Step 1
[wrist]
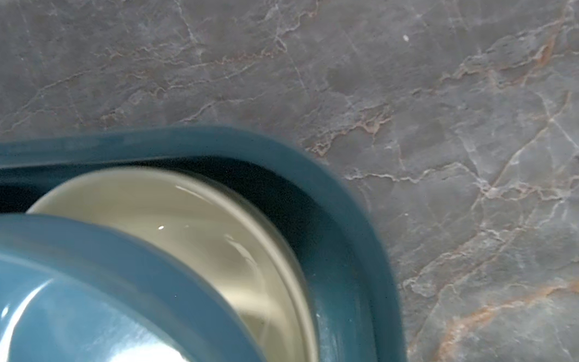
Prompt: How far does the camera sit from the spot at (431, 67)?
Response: 0.155 meters

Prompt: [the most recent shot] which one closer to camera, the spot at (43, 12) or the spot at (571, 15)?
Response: the spot at (571, 15)

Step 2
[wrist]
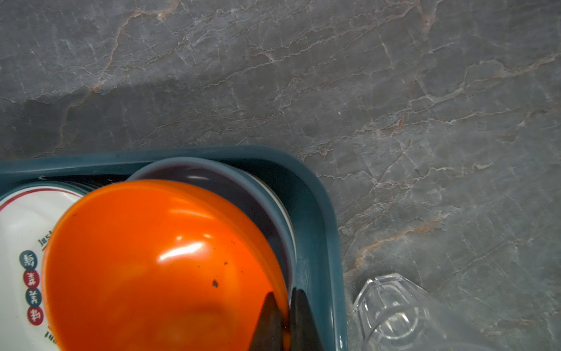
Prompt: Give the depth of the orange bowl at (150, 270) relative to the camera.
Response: 0.115 meters

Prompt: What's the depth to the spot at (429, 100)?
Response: 0.184 meters

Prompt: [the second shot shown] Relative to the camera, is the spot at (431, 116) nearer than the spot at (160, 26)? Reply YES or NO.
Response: YES

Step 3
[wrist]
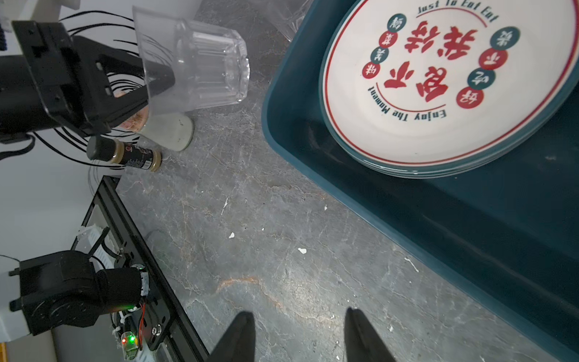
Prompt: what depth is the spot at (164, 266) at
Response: 0.423 meters

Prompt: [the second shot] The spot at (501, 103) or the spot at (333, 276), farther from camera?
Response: the spot at (501, 103)

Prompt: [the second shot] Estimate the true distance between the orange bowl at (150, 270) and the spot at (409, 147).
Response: 0.208 meters

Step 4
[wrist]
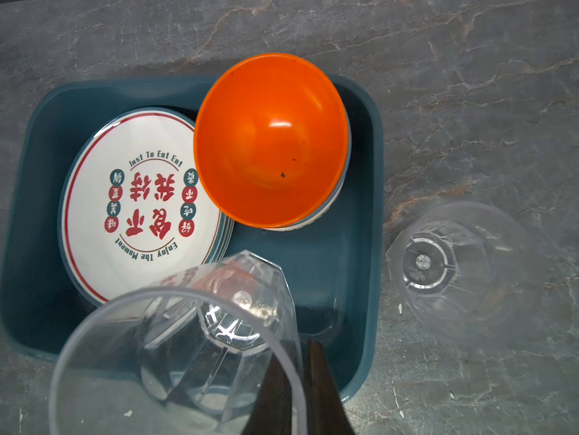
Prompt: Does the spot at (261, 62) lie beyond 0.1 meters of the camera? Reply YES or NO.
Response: YES

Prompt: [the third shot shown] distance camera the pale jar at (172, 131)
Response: 0.423 meters

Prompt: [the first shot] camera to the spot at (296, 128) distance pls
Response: 0.166 meters

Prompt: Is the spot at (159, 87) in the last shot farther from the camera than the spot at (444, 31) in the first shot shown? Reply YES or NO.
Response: YES

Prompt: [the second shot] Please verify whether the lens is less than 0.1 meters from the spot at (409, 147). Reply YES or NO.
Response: NO

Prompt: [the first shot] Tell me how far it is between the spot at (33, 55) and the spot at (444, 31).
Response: 0.194 meters

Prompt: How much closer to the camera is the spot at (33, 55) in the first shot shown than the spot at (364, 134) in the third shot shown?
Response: 0.049 meters

